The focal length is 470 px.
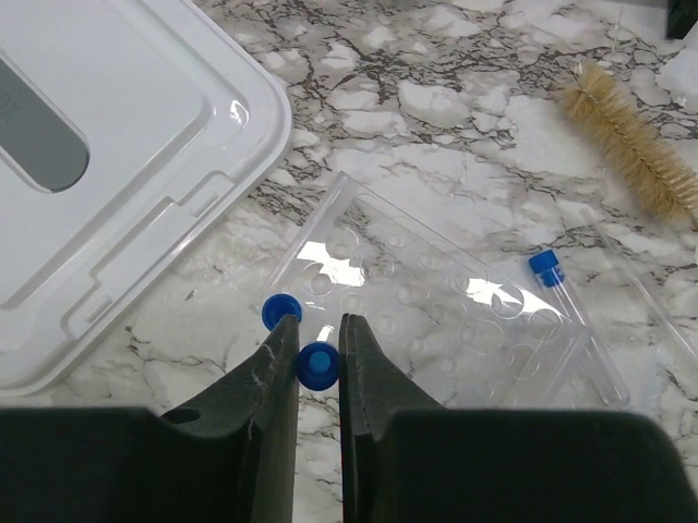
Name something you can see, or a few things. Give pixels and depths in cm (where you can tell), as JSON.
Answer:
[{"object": "blue-capped tube", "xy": [317, 367], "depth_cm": 12.6}, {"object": "clear rack", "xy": [425, 293]}]

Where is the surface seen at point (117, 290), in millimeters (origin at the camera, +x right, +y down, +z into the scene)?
(-114, 14, 231)

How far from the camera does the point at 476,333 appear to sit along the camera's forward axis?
0.238 m

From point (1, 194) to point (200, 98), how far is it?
111 mm

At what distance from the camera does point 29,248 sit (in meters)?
0.232

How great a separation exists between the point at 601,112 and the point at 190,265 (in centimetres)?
22.1

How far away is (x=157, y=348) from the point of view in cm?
24.0

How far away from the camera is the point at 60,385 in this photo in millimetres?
238

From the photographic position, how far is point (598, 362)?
236 millimetres

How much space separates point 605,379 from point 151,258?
0.769ft

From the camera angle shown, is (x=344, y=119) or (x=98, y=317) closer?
(x=98, y=317)

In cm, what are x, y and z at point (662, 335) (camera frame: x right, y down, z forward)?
(15.9, 3.7, 23.7)

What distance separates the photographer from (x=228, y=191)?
0.779 ft

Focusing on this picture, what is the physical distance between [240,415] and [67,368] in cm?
20.4

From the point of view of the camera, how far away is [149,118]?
240 mm

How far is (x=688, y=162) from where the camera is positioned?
24.9cm
